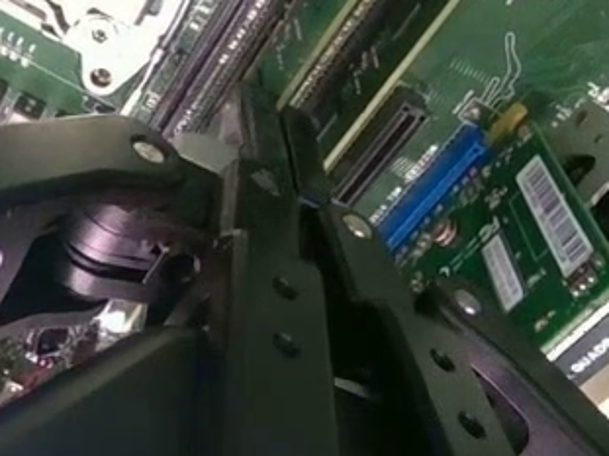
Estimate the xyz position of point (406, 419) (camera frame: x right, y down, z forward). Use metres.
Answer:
(0.011, 0.022, 0.092)

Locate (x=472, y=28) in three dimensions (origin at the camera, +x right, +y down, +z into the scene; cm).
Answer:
(3.9, -4.6, 18.3)

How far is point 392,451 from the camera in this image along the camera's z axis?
0.301 ft

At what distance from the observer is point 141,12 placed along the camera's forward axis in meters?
0.172

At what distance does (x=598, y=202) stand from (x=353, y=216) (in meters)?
0.051

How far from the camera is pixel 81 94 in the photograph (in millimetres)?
190

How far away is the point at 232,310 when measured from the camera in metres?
0.088

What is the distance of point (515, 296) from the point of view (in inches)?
6.12

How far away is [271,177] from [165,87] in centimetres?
7.0

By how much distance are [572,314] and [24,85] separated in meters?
0.135

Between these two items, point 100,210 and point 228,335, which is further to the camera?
point 100,210

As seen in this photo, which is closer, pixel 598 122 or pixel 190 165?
pixel 190 165

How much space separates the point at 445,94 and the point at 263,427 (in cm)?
13.4

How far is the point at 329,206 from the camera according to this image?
136 mm

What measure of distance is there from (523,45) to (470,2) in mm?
17

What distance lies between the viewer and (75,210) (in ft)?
0.341

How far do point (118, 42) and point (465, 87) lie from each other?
84 millimetres

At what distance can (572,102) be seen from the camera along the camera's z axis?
0.637 feet

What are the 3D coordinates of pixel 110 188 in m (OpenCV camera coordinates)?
(-0.026, -0.005, 0.103)

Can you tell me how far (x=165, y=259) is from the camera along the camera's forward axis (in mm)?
115

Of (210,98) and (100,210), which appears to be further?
(210,98)

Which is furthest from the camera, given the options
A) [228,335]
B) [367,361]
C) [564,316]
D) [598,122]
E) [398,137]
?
[398,137]

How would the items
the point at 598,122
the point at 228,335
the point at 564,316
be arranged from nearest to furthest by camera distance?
the point at 228,335 < the point at 564,316 < the point at 598,122
